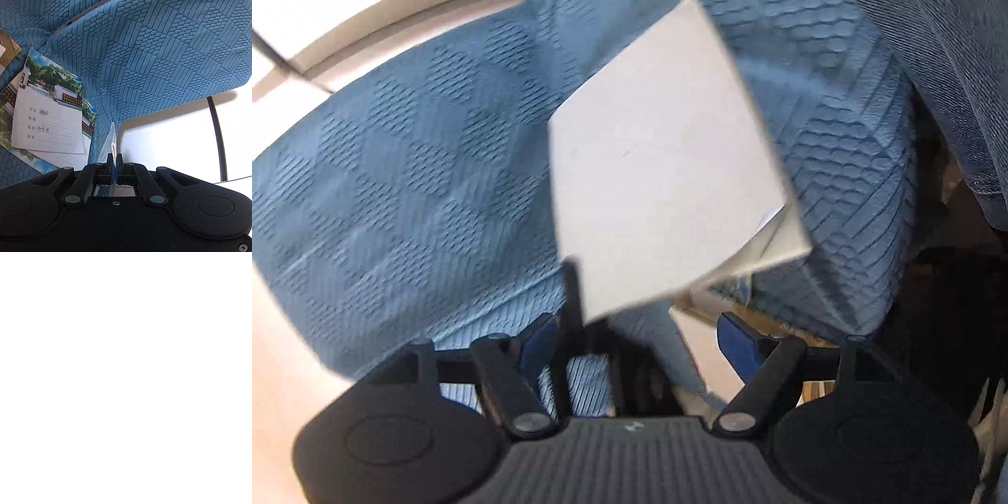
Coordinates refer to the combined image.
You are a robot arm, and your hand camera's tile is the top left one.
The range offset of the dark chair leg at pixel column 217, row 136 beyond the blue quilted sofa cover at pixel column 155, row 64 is 99 millimetres.
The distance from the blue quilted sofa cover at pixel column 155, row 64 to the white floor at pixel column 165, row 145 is 278 millimetres.
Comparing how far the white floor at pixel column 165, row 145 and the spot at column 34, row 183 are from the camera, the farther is the white floor at pixel column 165, row 145.
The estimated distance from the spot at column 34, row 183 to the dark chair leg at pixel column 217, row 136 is 515 millimetres.
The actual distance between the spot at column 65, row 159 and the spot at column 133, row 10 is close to 325 millimetres.
